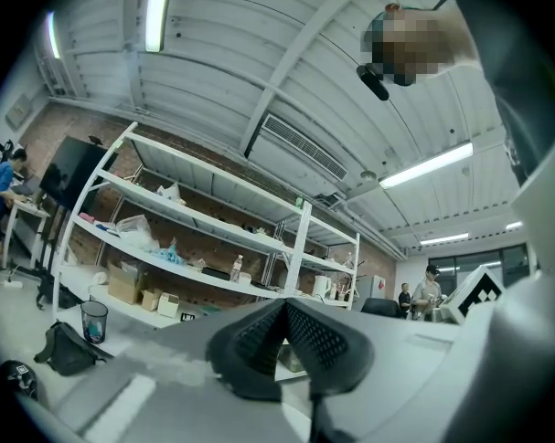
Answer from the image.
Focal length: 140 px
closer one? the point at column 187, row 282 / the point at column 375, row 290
The point at column 187, row 282
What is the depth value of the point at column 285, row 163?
~1.68 m
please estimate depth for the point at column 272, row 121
~1.30 m
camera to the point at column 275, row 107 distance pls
~1.33 m
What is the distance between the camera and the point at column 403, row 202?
~1.95 m
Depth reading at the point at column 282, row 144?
~1.52 m
